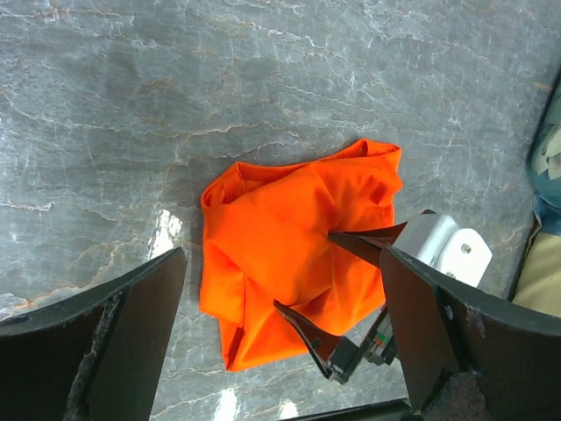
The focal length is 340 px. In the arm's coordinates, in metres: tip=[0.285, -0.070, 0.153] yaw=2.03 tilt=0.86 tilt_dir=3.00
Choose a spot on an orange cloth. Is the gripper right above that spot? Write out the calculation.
Orange cloth: pixel (269, 215)
Spot straight below the gripper: (179, 204)
Gap right in the image ≈ 0.065 m
Gap up in the image ≈ -0.012 m
Image right, in the arm's axes = (cos(yaw), sin(yaw)) = (cos(2.03), sin(2.03)) = (-0.443, 0.896)
Image up, in the arm's axes = (-sin(yaw), cos(yaw)) = (-0.896, -0.443)
Move = gap right × image right + gap up × image up = 0.065 × (-0.443, 0.896) + (-0.012) × (-0.896, -0.443) = (-0.018, 0.064) m
Goal = tip + move = (0.285, -0.070) + (-0.018, 0.064) = (0.267, -0.006) m
Distance to move = √((-0.018)² + 0.064²) = 0.066 m
Lined up (within 0.02 m)? 0.066 ≥ 0.02, so no
